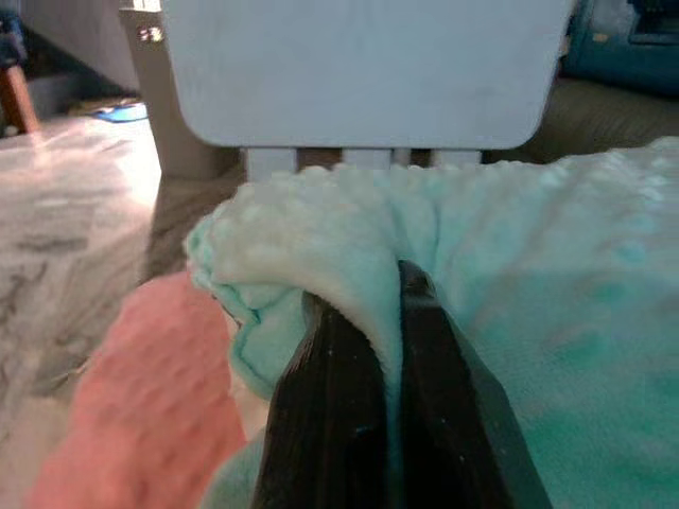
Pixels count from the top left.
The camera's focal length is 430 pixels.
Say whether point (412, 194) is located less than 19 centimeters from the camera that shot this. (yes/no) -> Yes
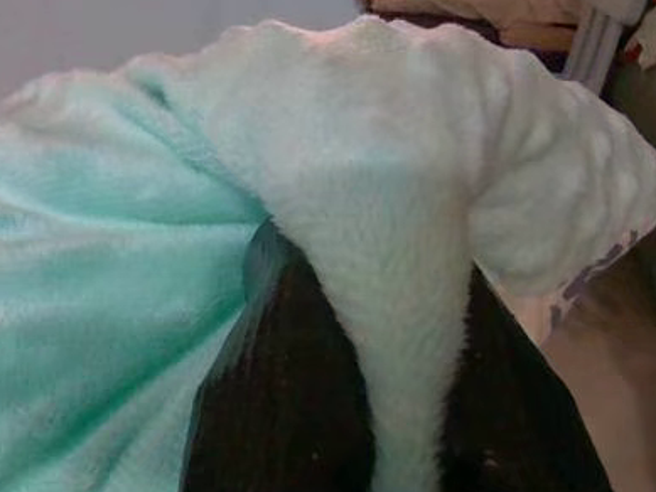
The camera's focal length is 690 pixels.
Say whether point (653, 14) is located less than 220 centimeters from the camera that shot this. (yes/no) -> Yes
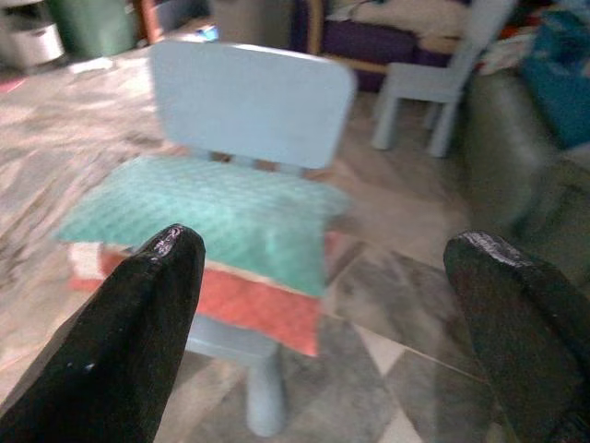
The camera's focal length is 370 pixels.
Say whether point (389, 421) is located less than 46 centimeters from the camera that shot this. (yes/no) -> No
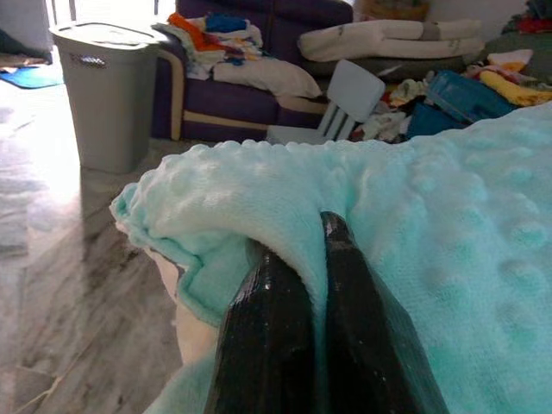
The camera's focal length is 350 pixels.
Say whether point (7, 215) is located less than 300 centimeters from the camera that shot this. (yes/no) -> Yes
